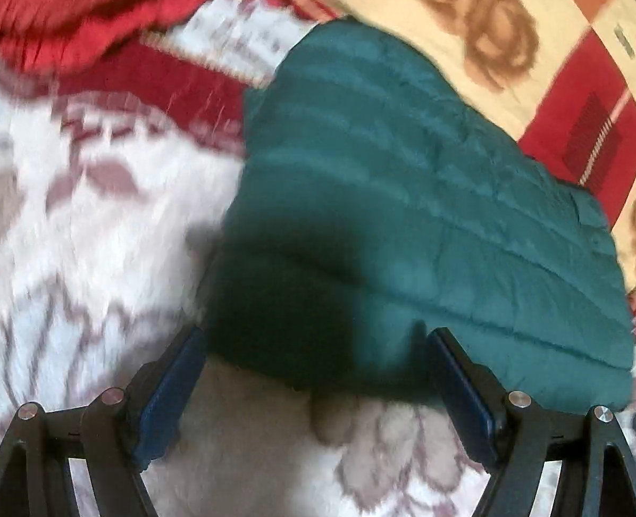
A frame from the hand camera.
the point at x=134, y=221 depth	6.7 in
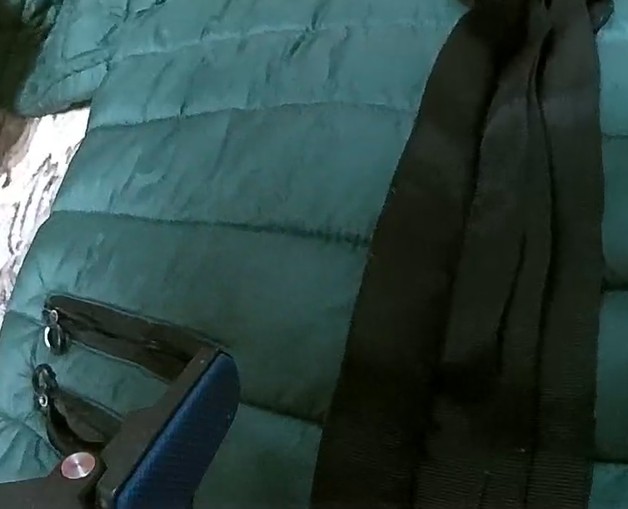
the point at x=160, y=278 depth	7.3 in
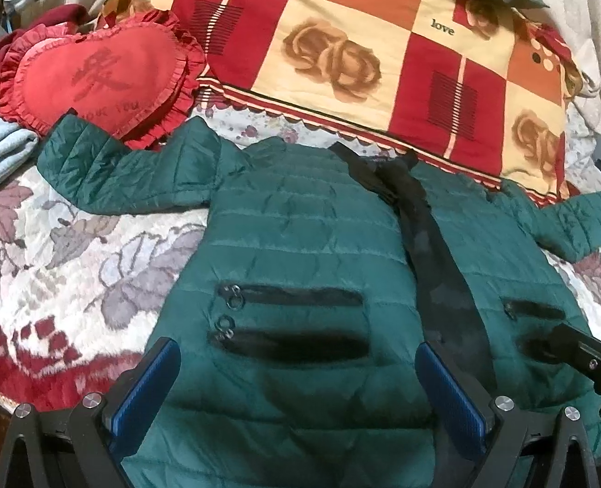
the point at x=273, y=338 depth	7.5 in
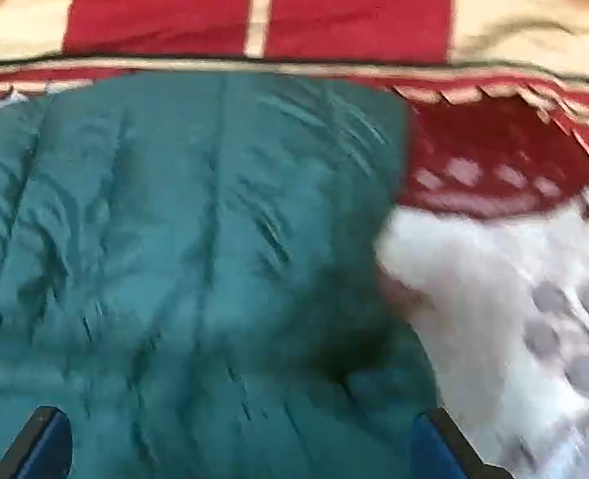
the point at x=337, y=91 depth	10.4 in
